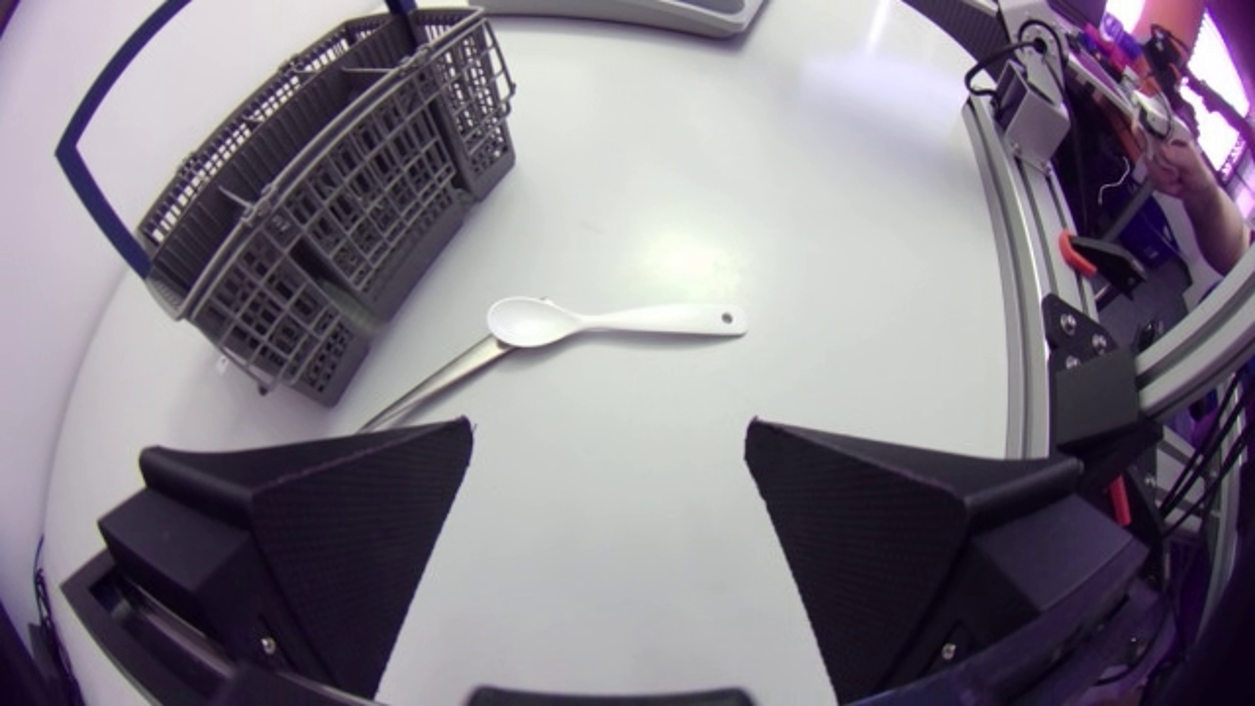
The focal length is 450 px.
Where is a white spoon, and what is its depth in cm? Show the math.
Location: (530, 322)
Edges: (487, 321), (746, 321)
Span in pixels = 746 − 487 = 259 px
Physical span ≈ 13.2 cm
Distance = focal length × physical span ÷ span in pixels = 450 × 13.2 ÷ 259 = 22.9 cm
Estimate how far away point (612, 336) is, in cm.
22.7
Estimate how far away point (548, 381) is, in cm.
21.7
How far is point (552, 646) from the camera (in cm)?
15.6
